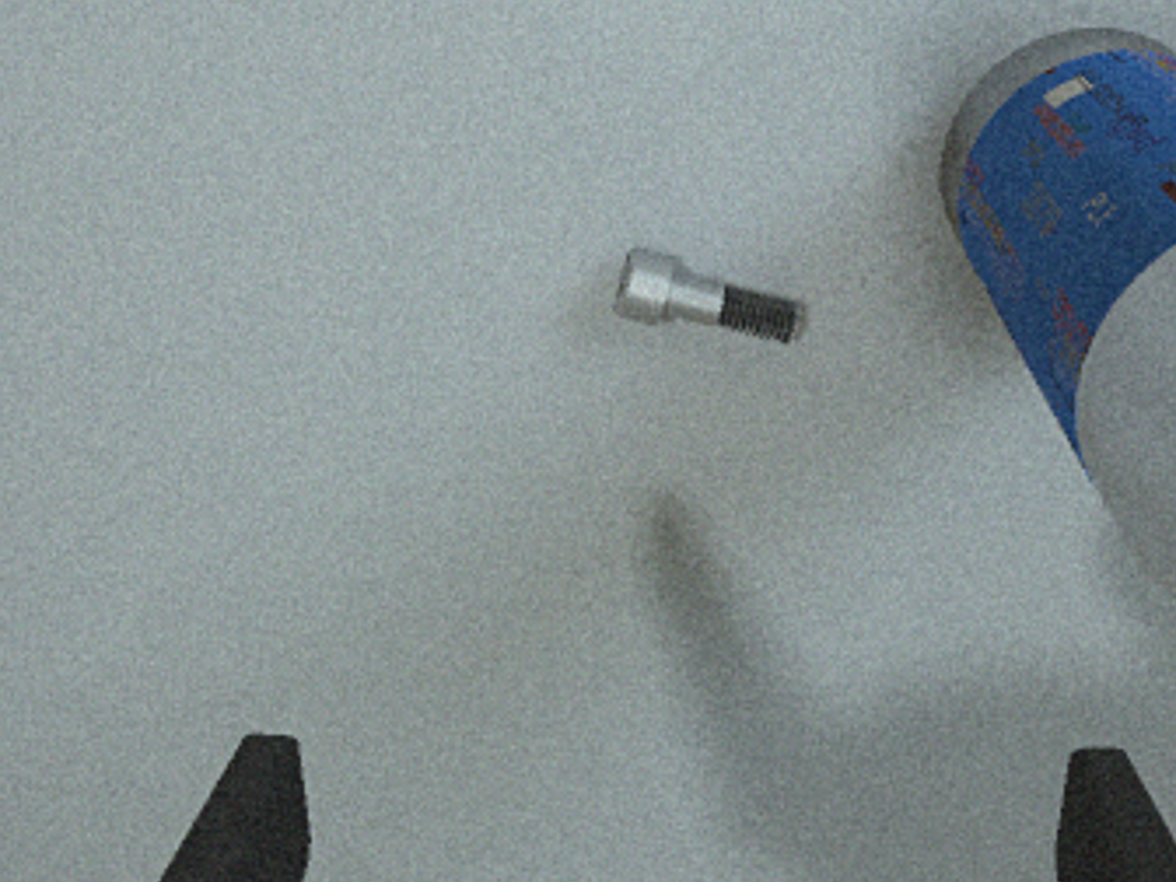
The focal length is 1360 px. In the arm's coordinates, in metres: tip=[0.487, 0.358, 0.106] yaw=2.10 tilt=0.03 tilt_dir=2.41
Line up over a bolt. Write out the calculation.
Bolt: pixel (698, 299)
Going straight down, the gripper lands at: (665, 265)
Offset right in the image ≈ 0.006 m
Offset up in the image ≈ -0.006 m
Image right, in the arm's axes = (cos(yaw), sin(yaw)) = (cos(2.10), sin(2.10)) = (-0.505, 0.863)
Image up, in the arm's axes = (-sin(yaw), cos(yaw)) = (-0.863, -0.505)
Move = offset right · image right + offset up · image up = 0.006 · (-0.505, 0.863) + (-0.006) · (-0.863, -0.505) = (0.002, 0.008) m
New position = tip + move = (0.487, 0.358) + (0.002, 0.008) = (0.489, 0.366) m
Distance to move = √(0.002² + 0.008²) = 0.008 m
Lined up before the move (within 0.02 m)? 0.008 < 0.02, so yes
